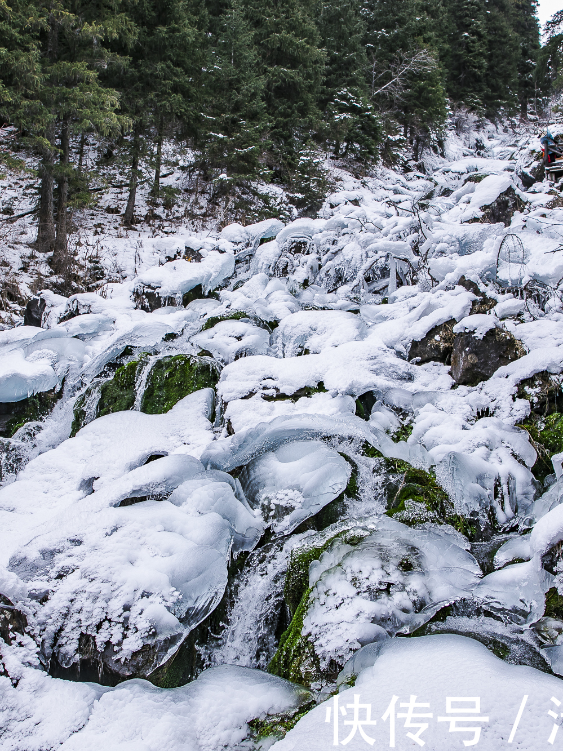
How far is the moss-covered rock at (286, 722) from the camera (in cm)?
282.4
